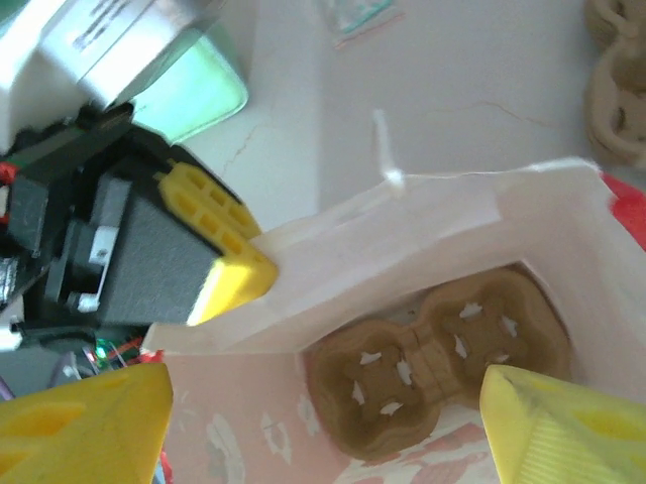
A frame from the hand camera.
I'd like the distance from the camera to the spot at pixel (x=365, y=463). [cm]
35.3 cm
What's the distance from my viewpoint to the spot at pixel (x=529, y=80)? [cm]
40.2 cm
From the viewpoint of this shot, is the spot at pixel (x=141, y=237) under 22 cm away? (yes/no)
Yes
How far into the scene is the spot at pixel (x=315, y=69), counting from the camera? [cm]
49.5 cm
